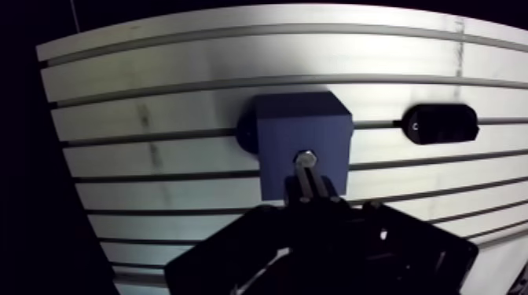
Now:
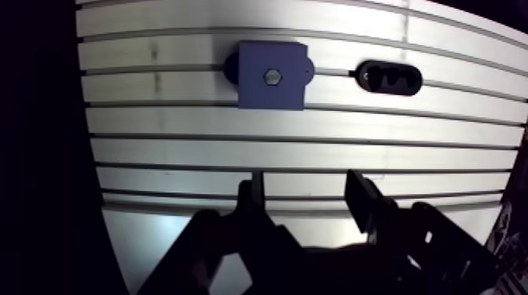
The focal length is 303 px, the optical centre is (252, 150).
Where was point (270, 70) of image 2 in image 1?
[302, 152]
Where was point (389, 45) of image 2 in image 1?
[440, 83]
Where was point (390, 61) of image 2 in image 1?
[442, 103]
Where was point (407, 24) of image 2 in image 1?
[462, 54]
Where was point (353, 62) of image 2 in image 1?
[399, 109]
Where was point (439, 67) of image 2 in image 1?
[495, 100]
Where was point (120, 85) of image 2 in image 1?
[110, 158]
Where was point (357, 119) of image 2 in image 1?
[402, 175]
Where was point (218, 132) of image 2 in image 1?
[237, 206]
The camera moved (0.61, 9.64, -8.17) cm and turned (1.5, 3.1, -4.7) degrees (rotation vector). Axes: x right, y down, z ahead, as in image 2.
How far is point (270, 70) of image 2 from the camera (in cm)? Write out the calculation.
In image 1: (302, 152)
Lens distortion: small
With the camera's turn undone = (302, 152) rotated by (-1.5, -3.1, 4.7) degrees = (285, 163)
Shift in y = 163 − 70 = 93 px
Pixels from centre = 163 − 150 = 13 px
Depth = (focal length × move down − pixels from centre × move ahead) ÷ shift = (303 × 9.64 − 13 × (-8.17)) ÷ 93 = (2920.92 − (-106.21)) ÷ 93 = 3027.13 ÷ 93 = 32.5 cm
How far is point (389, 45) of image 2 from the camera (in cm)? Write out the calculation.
In image 1: (440, 83)
Lens distortion: too large to triangulate
Estimated depth ≈ 37.7 cm
